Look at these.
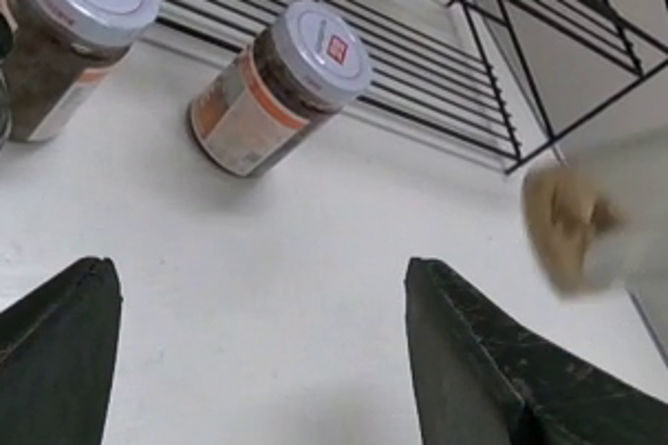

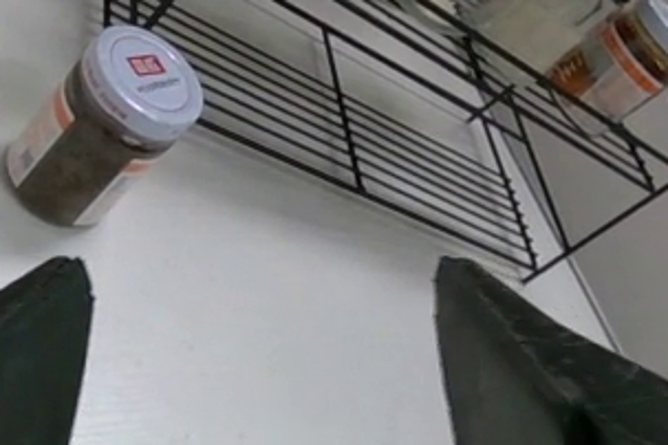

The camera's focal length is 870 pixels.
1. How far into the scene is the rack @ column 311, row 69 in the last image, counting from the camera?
71.4cm from the camera.
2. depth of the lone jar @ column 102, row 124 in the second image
That's 39.2cm.
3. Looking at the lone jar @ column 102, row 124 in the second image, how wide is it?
About 5.5cm.
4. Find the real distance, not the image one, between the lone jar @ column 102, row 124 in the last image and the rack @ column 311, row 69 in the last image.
roughly 34.4cm
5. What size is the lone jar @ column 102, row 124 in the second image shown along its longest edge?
Probably 10.8cm.
